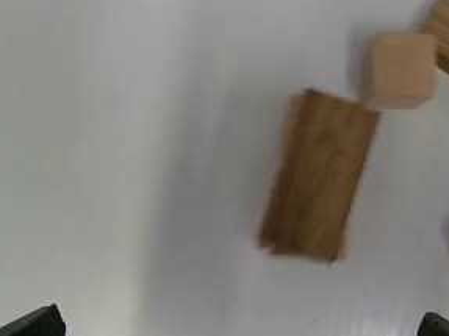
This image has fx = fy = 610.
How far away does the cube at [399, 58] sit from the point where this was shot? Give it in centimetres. It's about 29 centimetres away.
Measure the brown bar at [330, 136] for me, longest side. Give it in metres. close to 0.06 metres
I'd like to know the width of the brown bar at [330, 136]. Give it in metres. About 0.03 metres across.
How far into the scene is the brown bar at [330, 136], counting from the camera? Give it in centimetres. Roughly 22 centimetres.
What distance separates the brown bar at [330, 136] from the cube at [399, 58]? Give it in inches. Estimated: 4 inches.
